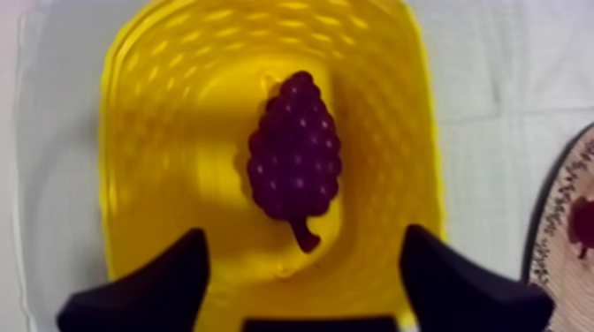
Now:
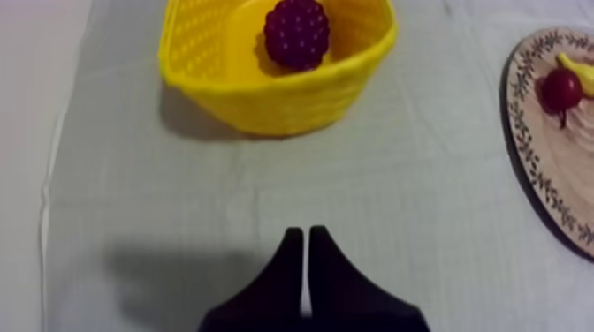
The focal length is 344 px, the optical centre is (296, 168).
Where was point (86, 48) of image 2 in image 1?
[19, 112]
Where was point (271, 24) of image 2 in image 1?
[257, 161]
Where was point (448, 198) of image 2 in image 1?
out of view
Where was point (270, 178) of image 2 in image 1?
out of view
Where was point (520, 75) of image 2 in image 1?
[558, 200]
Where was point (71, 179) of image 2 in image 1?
[46, 296]
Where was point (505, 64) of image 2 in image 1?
[545, 179]
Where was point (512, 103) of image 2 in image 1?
[539, 243]
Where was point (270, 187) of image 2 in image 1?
out of view
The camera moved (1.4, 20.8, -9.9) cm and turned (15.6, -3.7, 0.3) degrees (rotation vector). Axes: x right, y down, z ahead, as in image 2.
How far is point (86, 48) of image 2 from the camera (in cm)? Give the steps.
Match in image 1: (19, 112)
Lens distortion: too large to triangulate
Estimated depth: about 42.9 cm
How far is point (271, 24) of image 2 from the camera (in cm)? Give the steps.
Match in image 1: (257, 161)
Lens distortion: too large to triangulate
Estimated depth: about 32.9 cm
